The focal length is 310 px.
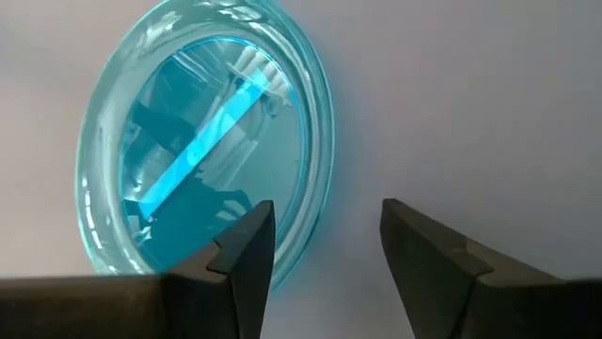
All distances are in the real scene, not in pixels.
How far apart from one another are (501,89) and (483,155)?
2.5 centimetres

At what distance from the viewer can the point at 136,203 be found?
0.166m

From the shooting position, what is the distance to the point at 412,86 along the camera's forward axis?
124mm

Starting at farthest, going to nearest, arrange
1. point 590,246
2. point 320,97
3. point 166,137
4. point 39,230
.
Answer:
point 39,230 → point 166,137 → point 320,97 → point 590,246

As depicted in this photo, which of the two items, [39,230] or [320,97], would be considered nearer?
[320,97]

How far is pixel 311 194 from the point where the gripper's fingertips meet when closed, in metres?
0.026

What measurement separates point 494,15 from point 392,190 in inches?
3.04

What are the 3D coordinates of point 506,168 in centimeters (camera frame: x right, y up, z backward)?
(7.2, 0.0, -10.4)

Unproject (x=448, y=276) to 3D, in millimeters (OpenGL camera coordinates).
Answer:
(33, -24, -67)

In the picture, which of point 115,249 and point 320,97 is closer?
point 320,97

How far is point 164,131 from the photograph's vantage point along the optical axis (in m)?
0.164

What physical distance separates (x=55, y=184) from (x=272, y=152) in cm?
22.2

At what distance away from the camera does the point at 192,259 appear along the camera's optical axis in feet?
0.209

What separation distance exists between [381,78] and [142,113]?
0.131 m

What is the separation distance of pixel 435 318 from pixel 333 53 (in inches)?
4.63

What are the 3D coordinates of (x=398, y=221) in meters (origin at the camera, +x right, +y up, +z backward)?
(0.029, -0.016, -0.091)

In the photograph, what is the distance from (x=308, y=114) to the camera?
0.454 feet

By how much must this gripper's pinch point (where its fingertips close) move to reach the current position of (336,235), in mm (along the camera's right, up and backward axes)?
(5, -10, -20)

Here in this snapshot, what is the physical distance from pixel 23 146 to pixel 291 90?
1.011 ft

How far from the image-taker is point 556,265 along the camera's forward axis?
94 millimetres

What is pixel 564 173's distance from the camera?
0.096 m

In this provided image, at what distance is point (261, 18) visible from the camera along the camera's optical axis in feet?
0.476

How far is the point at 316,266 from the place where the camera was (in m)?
0.131

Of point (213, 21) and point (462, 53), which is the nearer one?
point (462, 53)

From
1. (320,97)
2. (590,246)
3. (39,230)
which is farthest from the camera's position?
(39,230)

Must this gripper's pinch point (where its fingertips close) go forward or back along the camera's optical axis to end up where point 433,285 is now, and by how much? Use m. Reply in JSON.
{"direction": "back", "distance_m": 0.036}

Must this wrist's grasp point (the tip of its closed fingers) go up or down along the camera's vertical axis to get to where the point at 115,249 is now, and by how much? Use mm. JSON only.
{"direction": "down", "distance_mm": 25}
